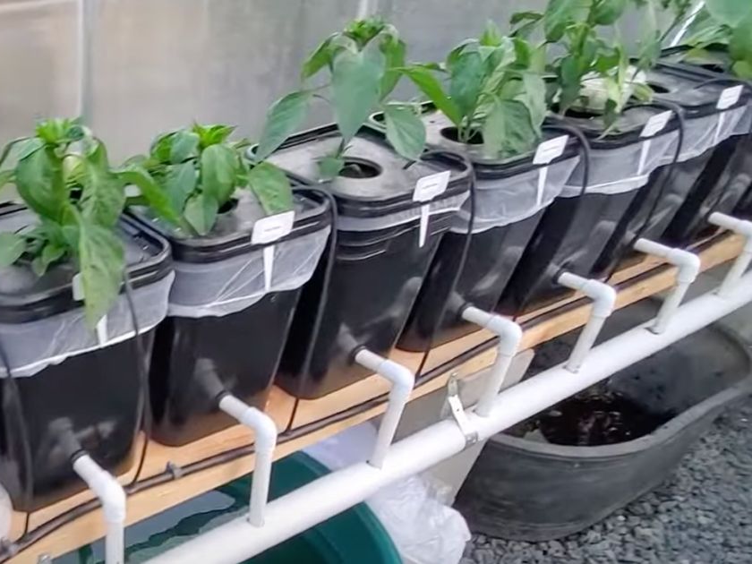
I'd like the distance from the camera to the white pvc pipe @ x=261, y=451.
The white pvc pipe @ x=261, y=451 lies at roughly 1.59 m from the camera.
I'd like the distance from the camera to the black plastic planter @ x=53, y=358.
The black plastic planter @ x=53, y=358 lies at roughly 1.39 m from the camera.
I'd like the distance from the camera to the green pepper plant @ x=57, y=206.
The green pepper plant @ x=57, y=206 lies at roughly 1.38 m from the camera.
